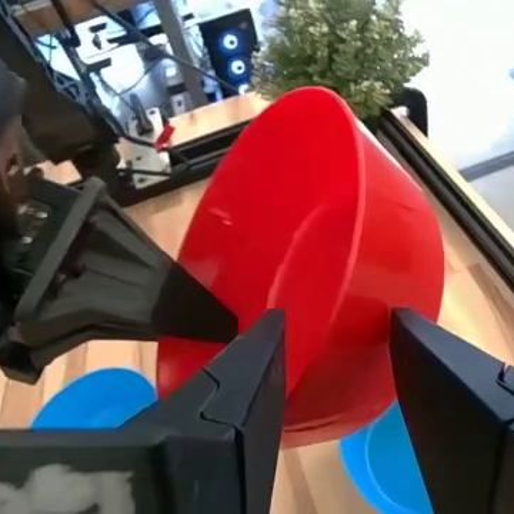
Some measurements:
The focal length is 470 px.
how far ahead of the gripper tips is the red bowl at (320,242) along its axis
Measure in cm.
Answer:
8.8
